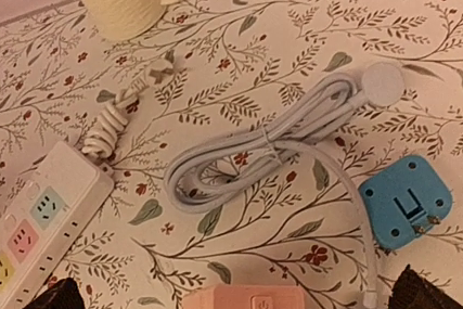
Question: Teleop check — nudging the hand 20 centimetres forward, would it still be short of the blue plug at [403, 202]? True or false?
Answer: False

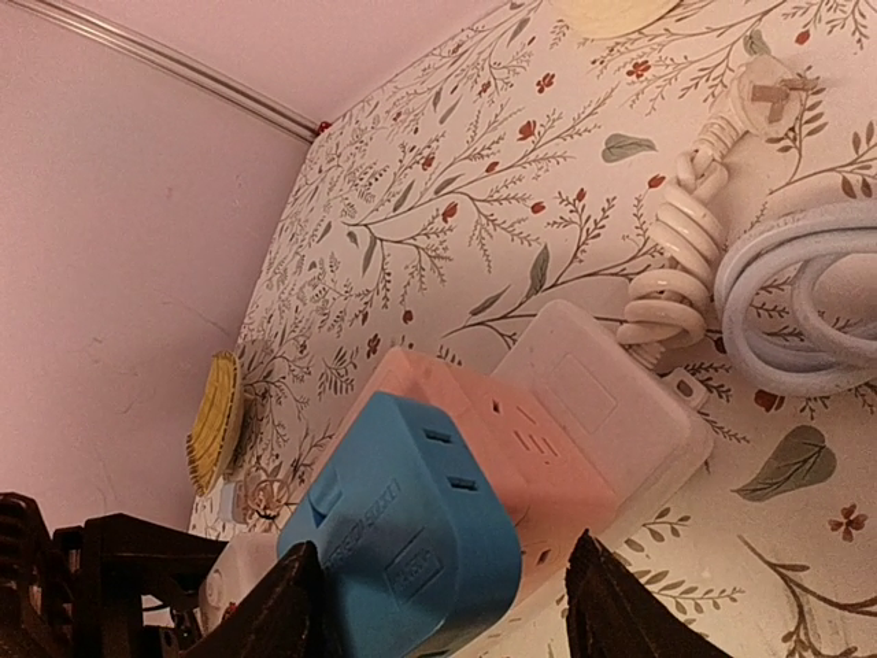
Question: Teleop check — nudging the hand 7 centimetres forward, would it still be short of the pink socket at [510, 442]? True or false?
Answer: False

